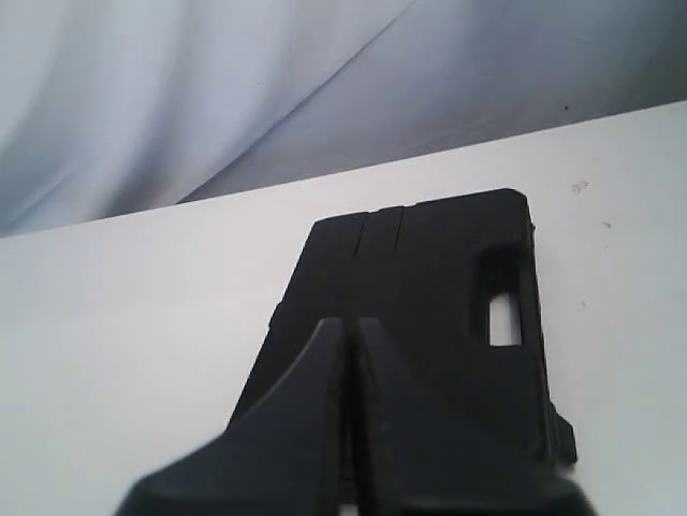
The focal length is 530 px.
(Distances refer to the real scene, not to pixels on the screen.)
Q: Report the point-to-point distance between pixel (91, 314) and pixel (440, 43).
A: Roughly 25.6 inches
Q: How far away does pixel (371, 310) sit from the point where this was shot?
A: Roughly 16.7 inches
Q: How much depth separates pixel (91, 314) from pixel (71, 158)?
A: Roughly 17.4 inches
